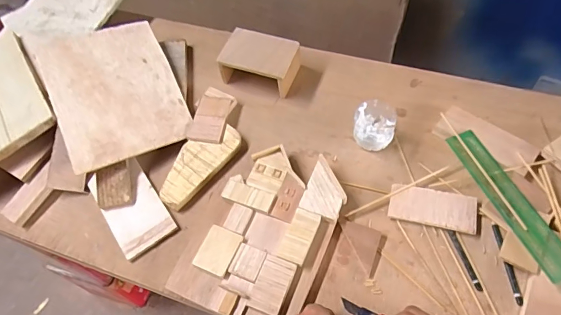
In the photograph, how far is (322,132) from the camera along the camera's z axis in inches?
27.98

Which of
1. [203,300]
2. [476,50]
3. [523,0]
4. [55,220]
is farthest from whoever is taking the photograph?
[476,50]

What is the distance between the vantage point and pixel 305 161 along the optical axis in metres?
0.684

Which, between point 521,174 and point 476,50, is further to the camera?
point 476,50

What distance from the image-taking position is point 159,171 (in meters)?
0.691

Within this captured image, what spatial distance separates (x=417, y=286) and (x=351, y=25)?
0.656 m

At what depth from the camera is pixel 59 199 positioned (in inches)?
26.73

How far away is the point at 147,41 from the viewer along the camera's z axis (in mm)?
778

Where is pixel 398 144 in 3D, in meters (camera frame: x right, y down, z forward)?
(0.199, -0.022, 0.684)

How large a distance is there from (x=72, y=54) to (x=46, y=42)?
0.080m

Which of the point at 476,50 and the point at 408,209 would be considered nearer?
the point at 408,209

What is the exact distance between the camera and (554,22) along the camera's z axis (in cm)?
90.2

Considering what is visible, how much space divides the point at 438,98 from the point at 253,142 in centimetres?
33.8

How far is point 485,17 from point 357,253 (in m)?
0.685

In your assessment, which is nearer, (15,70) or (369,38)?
(15,70)

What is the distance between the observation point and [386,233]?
61.0 centimetres

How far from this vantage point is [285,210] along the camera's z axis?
2.025 feet

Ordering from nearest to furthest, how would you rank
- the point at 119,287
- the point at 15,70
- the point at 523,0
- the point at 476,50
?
the point at 15,70 → the point at 523,0 → the point at 476,50 → the point at 119,287

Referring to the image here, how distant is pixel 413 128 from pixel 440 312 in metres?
0.302

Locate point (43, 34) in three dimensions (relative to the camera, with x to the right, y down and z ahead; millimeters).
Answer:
(-481, -250, 822)

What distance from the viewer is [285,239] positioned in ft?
1.937

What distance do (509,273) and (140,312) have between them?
113.2 cm

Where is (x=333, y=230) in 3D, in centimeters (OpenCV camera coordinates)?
(8.0, 11.1, 61.4)
